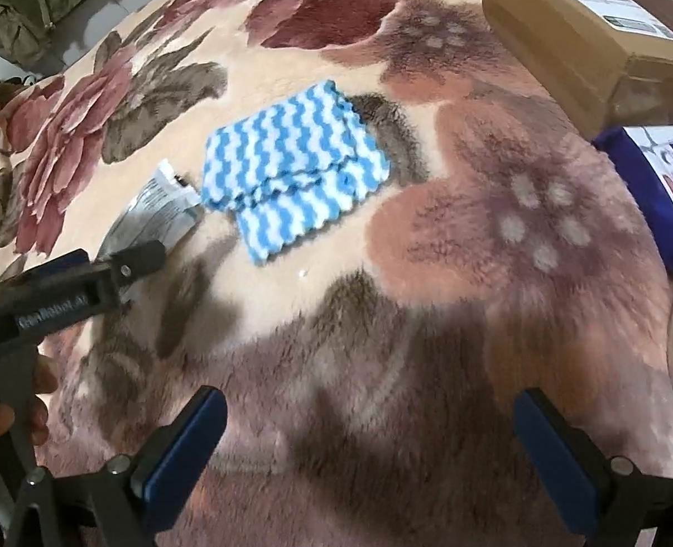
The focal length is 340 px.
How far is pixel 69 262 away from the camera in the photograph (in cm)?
21.0

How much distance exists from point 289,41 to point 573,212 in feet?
0.919

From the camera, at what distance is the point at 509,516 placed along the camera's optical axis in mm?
110

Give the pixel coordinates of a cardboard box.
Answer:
(582,38)

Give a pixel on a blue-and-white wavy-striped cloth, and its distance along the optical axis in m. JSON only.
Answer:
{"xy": [292, 172], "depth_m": 0.194}

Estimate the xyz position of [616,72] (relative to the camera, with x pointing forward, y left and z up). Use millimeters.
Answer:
(113, -145, 113)

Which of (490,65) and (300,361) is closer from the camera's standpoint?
(300,361)

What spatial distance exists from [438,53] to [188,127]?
0.752ft

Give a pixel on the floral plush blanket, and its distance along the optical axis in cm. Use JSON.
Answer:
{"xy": [426, 334], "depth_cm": 16.1}

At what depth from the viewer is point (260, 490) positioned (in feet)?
0.567

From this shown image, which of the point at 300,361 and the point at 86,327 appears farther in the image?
the point at 86,327

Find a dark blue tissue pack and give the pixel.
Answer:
[672, 195]

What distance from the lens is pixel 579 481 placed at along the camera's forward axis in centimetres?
5.7

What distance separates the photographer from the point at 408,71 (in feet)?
0.717

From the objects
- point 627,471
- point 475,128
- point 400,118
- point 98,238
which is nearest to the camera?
point 627,471

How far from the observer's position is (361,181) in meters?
0.193

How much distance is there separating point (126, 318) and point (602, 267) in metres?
0.312

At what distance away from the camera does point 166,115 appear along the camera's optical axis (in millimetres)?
327

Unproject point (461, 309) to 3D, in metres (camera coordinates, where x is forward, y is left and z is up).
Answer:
(0.156, -0.060, -0.017)

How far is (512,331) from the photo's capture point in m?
0.143

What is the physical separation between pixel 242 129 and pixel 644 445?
0.290m
